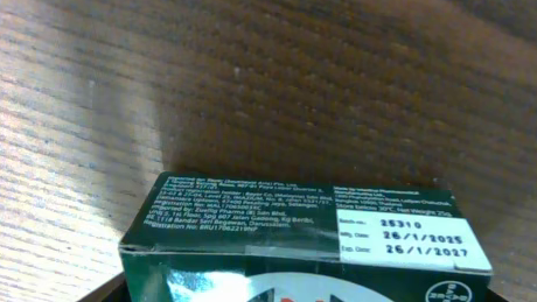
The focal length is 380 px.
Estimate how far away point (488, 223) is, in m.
0.086
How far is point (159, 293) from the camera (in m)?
0.068
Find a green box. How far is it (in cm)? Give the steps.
Location: (283, 269)
Edges: (124, 265), (489, 265)
Span in pixels = 489 − 124 = 365 px
Real span ≈ 6.3 cm
Depth = focal length × real span ÷ span in pixels = 380 × 6.3 ÷ 365 = 6.6 cm
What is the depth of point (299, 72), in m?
0.073
